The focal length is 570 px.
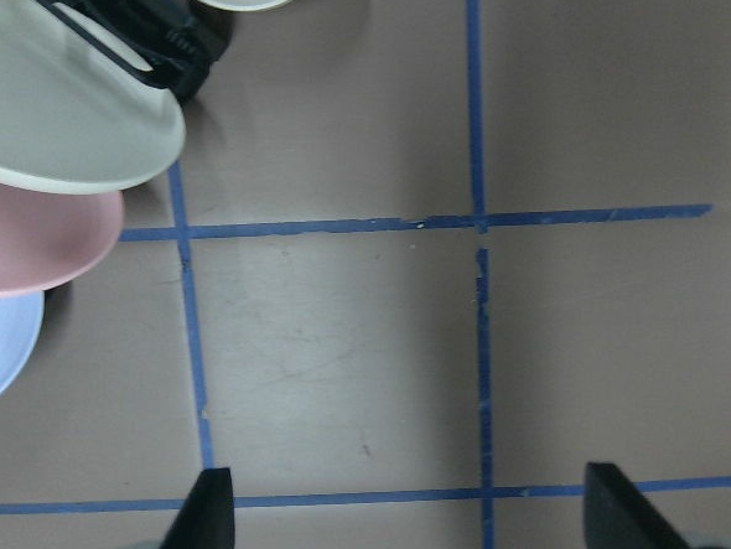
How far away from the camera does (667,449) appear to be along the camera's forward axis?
50.2cm

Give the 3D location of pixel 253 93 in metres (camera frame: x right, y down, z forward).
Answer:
(-0.087, -0.140, 0.443)

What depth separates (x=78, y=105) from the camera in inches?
15.09

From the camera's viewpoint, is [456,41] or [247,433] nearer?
[456,41]

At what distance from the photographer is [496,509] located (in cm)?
51.3

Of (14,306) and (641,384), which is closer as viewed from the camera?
(14,306)

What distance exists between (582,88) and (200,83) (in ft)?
0.961

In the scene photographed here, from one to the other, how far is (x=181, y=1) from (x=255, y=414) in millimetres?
335

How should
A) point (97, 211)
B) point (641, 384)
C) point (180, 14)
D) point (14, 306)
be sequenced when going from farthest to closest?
point (641, 384), point (14, 306), point (97, 211), point (180, 14)

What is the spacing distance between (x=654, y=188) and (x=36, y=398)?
544mm

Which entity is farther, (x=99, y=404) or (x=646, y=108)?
(x=99, y=404)

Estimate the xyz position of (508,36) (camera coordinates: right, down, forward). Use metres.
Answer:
(0.109, -0.182, 0.437)

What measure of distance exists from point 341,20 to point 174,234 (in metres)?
0.213

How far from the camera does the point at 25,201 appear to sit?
0.387 m

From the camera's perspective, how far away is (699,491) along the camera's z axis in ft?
1.674

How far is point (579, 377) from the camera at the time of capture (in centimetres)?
48.9

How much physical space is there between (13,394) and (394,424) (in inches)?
12.98

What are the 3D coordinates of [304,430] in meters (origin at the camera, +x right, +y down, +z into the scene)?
(-0.053, 0.135, 0.497)

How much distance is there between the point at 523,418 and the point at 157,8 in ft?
1.397

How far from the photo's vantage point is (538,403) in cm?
49.3

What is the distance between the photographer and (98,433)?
49.7cm

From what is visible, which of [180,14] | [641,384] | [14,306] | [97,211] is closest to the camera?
[180,14]

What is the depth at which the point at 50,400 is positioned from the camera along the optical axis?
49.1cm
